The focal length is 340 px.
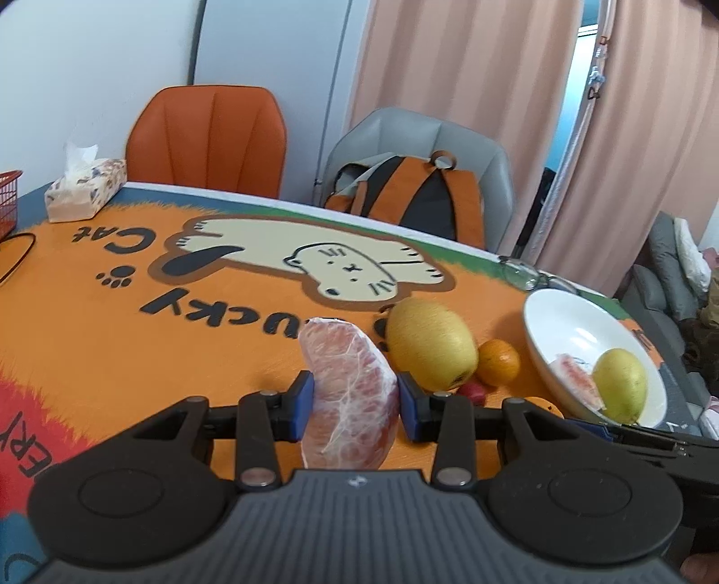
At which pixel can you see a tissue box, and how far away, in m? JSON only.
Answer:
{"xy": [83, 189], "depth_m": 0.320}

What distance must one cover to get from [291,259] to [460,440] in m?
0.31

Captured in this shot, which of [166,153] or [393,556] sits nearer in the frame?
[393,556]

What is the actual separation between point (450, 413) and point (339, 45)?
3.465 feet

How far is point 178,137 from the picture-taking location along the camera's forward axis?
784 millimetres

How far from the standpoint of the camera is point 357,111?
1.31 metres

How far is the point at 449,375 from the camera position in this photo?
21.6cm

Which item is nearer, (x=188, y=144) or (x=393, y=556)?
(x=393, y=556)

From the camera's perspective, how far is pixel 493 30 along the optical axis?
1.00 m

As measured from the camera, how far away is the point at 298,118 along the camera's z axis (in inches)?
36.26

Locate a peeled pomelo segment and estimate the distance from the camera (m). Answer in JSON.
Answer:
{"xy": [348, 391], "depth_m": 0.138}

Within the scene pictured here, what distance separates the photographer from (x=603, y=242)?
1.47 metres

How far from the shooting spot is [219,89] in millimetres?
810

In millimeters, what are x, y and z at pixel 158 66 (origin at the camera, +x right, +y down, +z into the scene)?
(-583, -687, 673)

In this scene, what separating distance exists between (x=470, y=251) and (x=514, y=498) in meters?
0.47

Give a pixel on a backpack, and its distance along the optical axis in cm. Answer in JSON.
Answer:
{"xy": [414, 202], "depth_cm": 68.7}

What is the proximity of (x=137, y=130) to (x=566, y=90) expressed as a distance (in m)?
1.76

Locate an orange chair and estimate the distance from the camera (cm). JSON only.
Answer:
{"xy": [208, 139], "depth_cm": 83.9}

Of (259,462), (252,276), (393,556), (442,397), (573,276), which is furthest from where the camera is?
(573,276)

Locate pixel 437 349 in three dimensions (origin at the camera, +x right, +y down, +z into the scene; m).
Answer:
(0.054, 0.033, 0.217)

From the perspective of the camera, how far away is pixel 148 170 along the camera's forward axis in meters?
0.76
